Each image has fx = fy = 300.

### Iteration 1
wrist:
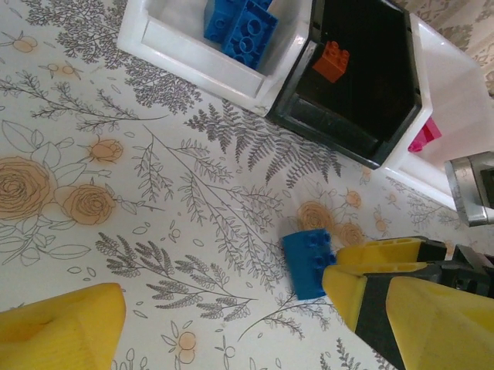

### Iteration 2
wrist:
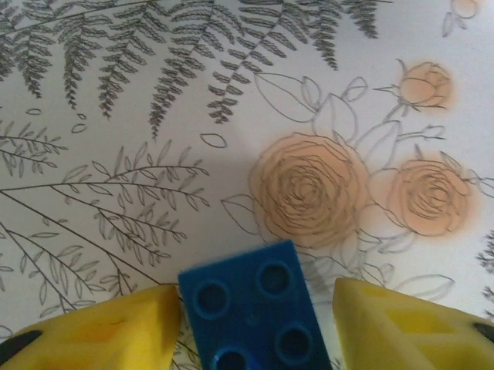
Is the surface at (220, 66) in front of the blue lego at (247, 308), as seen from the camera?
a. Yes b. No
b
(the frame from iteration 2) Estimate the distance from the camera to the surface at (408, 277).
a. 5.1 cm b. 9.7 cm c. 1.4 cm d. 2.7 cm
b
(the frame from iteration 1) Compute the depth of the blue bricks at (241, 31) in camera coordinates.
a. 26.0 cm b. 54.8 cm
a
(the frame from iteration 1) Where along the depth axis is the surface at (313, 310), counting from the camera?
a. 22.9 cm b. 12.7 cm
a
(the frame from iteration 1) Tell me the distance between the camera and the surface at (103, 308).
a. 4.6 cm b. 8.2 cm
b
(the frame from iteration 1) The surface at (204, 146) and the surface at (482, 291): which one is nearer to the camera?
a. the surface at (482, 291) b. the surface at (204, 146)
a
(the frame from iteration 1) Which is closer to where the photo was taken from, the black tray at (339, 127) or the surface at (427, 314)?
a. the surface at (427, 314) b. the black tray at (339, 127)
a
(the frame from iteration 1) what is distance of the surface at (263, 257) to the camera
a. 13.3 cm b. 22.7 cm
b
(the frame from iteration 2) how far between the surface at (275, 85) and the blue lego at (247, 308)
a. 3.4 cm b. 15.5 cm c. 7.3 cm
c
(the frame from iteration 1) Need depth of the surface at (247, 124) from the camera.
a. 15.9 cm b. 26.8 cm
b
